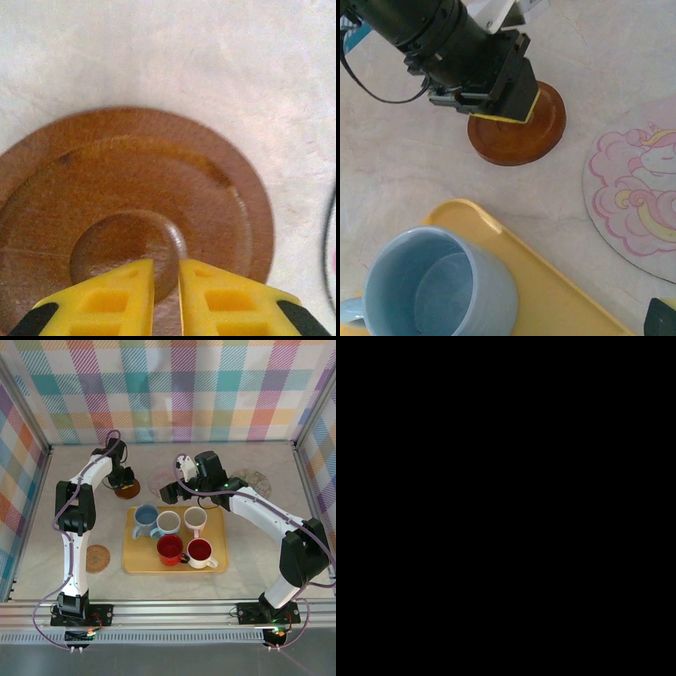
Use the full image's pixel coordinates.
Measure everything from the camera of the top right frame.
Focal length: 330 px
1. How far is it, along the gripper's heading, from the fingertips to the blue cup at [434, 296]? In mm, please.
It's 166 millimetres.
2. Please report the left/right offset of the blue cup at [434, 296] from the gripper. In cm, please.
For the blue cup at [434, 296]: 4.2 centimetres to the left.
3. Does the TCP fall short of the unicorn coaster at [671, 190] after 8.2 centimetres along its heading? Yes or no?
yes
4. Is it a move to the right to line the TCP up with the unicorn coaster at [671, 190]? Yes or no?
yes
